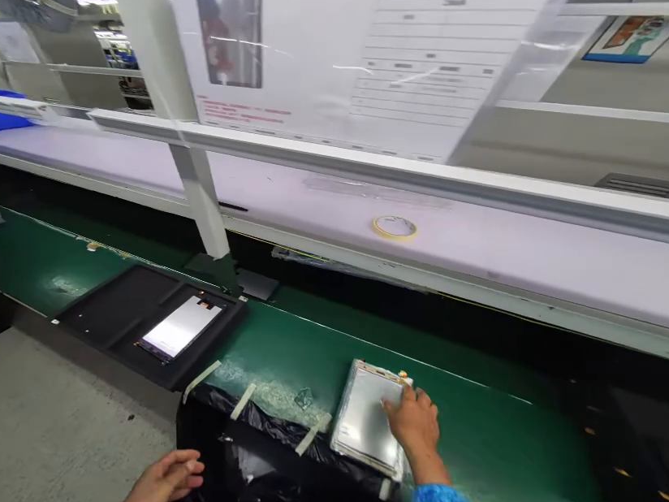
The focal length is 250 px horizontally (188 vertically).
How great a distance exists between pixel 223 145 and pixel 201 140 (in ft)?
0.10

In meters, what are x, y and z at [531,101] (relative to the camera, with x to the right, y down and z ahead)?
(0.499, -0.516, 0.703)

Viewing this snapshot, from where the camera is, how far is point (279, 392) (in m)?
0.69

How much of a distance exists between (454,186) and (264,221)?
0.38 m

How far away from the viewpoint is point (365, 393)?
0.71m

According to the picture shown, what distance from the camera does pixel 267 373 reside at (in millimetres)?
722

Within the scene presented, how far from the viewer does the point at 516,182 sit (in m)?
0.25

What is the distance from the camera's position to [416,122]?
0.23 metres

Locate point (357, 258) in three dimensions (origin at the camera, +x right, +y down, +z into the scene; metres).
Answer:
(0.039, 0.017, 0.508)

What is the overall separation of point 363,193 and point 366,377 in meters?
0.63

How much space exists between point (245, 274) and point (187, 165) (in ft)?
2.26

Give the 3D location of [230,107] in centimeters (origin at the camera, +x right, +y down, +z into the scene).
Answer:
(-12.0, -22.1, 25.6)

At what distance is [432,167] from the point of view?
25.0cm

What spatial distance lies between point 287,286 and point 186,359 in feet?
1.43

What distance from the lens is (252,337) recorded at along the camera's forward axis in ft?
2.61

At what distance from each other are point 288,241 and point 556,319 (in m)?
0.47

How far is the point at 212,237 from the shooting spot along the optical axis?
533 mm

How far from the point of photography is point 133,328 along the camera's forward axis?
25.23 inches
